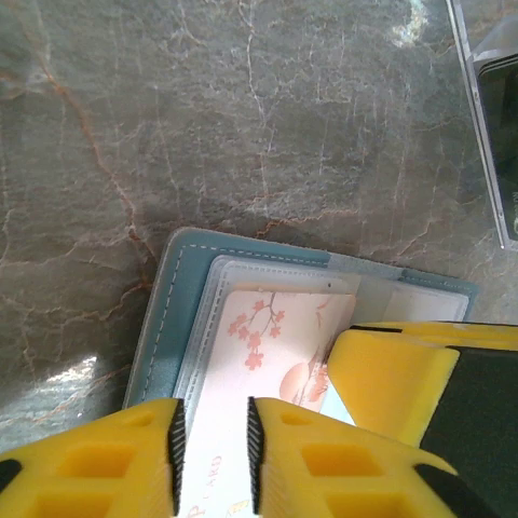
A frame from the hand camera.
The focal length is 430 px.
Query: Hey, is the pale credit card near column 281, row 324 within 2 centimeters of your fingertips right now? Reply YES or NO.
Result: NO
